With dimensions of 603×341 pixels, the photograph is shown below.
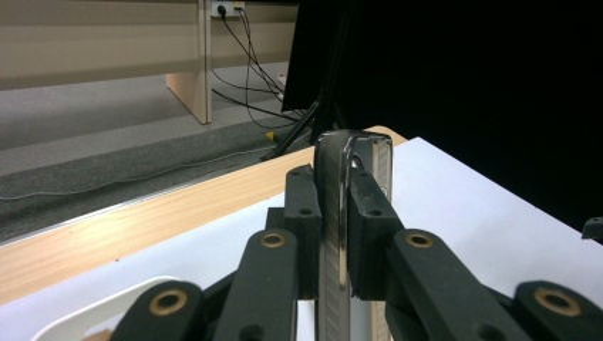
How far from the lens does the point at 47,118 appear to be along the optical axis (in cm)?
167.7

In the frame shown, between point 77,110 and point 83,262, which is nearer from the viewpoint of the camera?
point 83,262

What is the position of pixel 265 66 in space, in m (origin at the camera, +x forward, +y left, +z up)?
(2.112, 0.247, 0.718)

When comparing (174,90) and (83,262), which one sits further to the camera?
(174,90)

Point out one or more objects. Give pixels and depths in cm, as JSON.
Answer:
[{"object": "case", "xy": [334, 235], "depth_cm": 9.8}]

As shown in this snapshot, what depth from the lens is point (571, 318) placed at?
50 mm

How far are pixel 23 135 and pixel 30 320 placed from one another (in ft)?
5.693

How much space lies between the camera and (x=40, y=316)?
282mm

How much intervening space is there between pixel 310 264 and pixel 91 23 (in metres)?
1.587

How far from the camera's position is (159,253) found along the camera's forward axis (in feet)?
1.159

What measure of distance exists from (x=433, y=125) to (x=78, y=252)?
1.157 metres

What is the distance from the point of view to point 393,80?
4.201 feet

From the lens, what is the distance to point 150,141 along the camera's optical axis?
5.391ft

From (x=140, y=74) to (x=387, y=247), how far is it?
5.542ft

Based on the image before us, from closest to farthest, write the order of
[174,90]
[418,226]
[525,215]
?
[418,226] → [525,215] → [174,90]

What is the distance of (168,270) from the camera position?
33.7 cm

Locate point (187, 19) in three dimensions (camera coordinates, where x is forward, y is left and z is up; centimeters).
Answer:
(143.9, 53.6, 71.2)

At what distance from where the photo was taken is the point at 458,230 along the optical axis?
0.461 m
